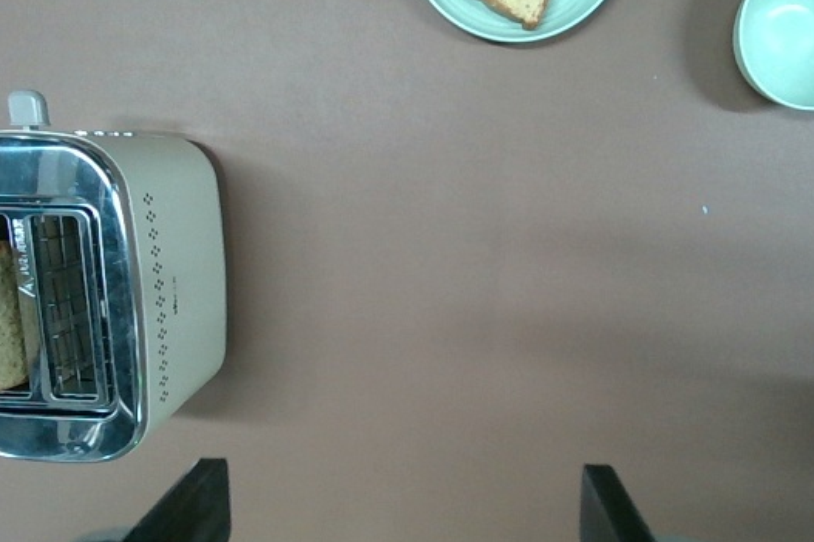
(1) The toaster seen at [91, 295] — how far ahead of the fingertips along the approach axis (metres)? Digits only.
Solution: 0.277
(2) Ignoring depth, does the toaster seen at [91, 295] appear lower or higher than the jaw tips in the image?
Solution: higher
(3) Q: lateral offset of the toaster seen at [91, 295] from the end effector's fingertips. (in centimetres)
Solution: 25.0 to the left
